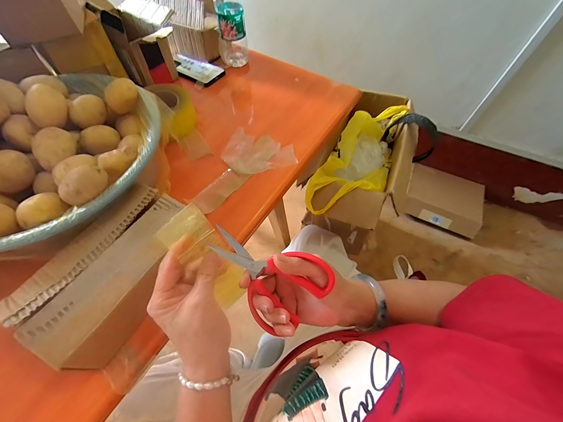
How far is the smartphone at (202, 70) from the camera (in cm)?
64.1
